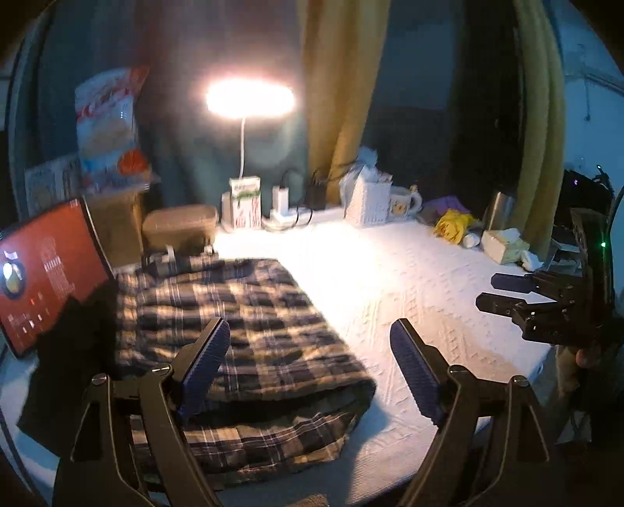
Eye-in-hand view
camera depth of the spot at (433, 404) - 6.1 centimetres
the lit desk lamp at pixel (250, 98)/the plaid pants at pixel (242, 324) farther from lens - the lit desk lamp
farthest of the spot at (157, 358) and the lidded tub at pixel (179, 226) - the lidded tub at pixel (179, 226)
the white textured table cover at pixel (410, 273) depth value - 41.9 centimetres
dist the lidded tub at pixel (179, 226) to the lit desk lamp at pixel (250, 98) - 27.5 centimetres
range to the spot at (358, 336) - 29.1 centimetres
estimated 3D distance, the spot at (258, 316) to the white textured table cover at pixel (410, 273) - 29.1 centimetres
